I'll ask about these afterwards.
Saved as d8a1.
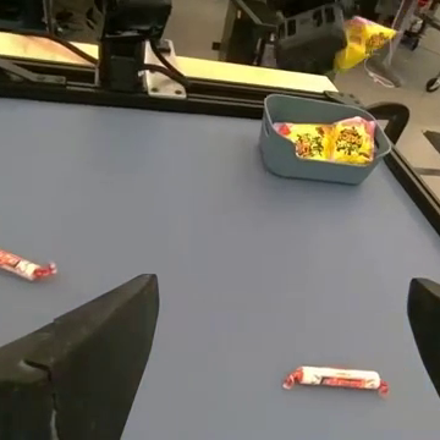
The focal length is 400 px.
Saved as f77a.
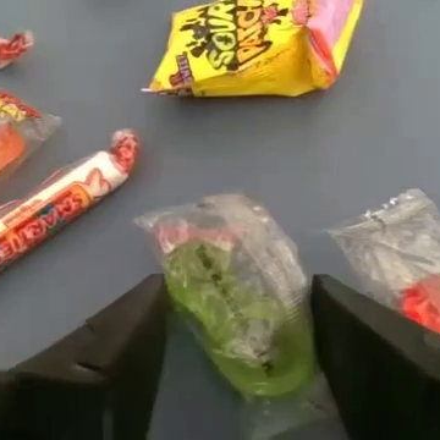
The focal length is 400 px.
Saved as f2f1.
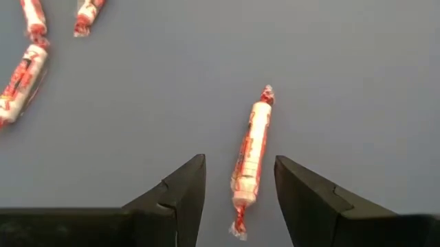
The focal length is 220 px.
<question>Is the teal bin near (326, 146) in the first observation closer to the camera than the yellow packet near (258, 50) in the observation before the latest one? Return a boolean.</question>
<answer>False</answer>
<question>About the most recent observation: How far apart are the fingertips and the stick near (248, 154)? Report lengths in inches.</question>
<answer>0.9</answer>
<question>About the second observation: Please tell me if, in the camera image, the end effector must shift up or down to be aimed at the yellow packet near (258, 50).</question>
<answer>up</answer>
